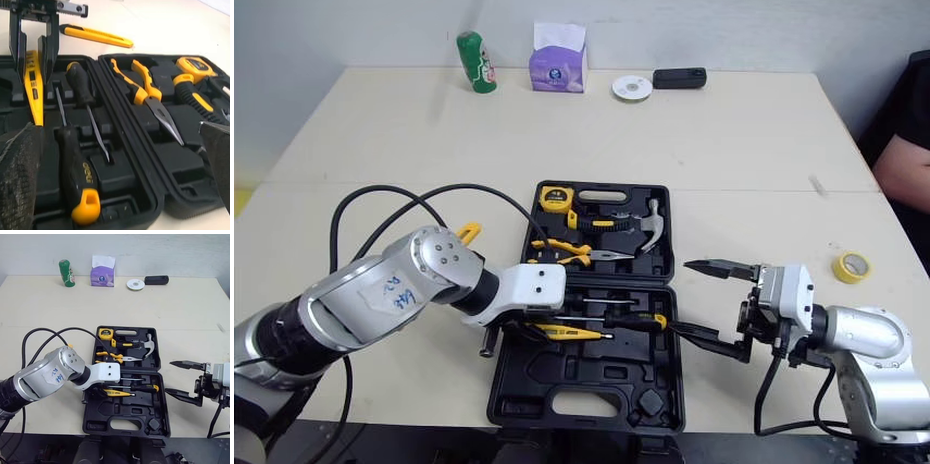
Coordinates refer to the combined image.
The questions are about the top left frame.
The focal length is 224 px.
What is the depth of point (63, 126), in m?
0.21
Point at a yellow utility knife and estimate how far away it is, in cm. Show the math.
Position in the image: (97, 36)
Endpoints: (63, 28), (133, 44)
Span in pixels = √((133 − 63)² + (44 − 28)²) = 72 px
Real span ≈ 13.6 cm
Depth = focal length × real span ÷ span in pixels = 224 × 13.6 ÷ 72 = 42.3 cm
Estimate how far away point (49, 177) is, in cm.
16.7
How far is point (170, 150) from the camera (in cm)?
19.7
